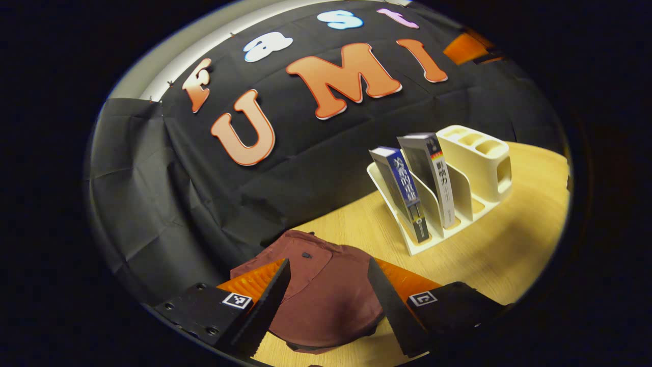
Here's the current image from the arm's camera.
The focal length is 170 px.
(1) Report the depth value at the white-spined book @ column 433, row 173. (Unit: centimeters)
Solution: Depth: 28.5cm.
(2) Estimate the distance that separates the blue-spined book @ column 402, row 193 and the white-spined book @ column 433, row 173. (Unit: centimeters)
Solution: About 8.7cm apart.
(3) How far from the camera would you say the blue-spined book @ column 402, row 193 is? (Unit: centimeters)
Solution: Depth: 29.5cm.
